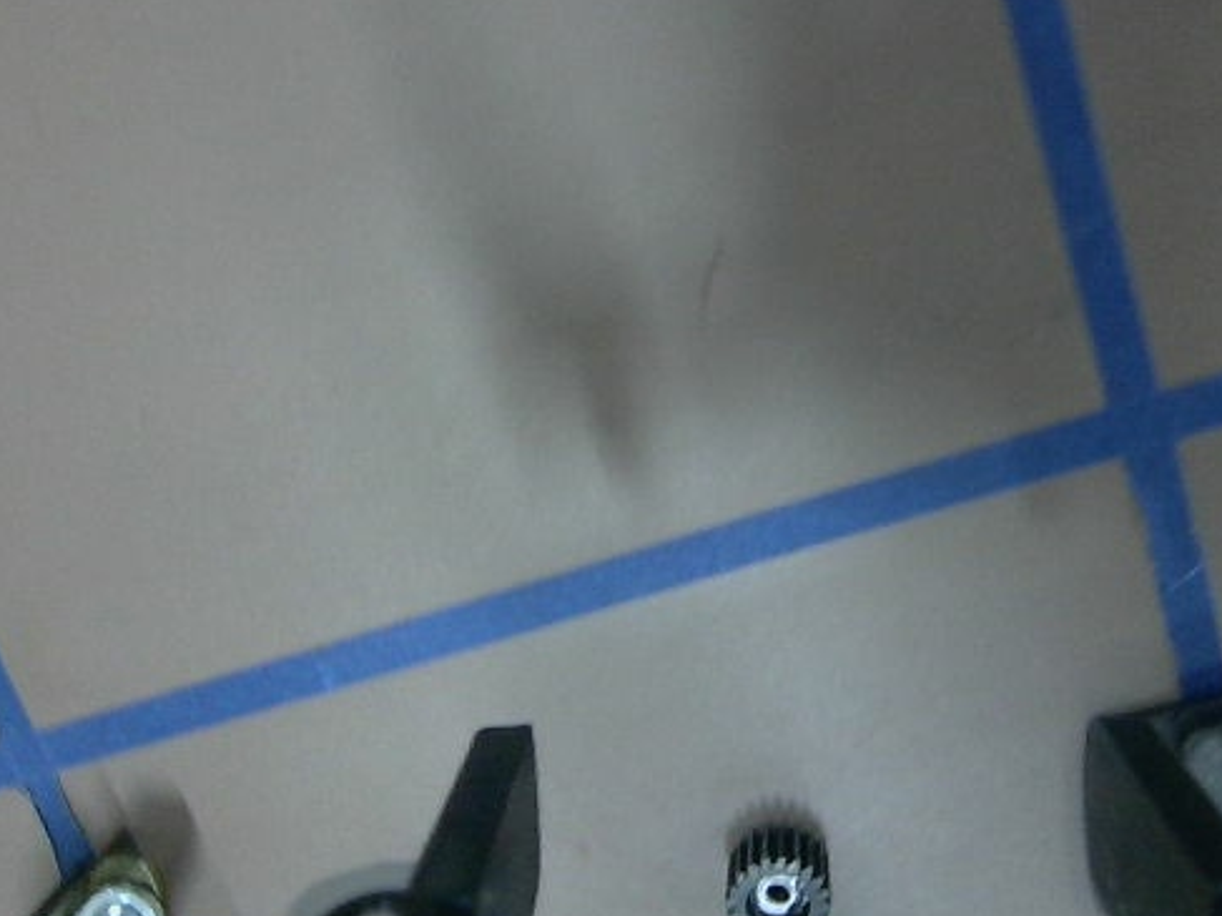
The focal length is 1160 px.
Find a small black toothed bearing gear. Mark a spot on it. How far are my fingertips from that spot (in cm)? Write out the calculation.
Where the fingertips would meet: at (809, 768), depth ≈ 16.0 cm
Small black toothed bearing gear: at (776, 892), depth ≈ 25.6 cm
Ahead = object depth − fingertip depth = 25.6 − 16.0 = 9.6 cm
Right of the fingertips ≈ 0.0 cm
Down from the fingertips ≈ 6.2 cm
Straight-line distance = √(ahead² + right² + down²) = √(9.6² + 0.0² + 6.2²) = 11.4 cm
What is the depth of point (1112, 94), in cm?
22.3
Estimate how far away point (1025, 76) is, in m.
0.22
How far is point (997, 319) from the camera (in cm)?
23.1
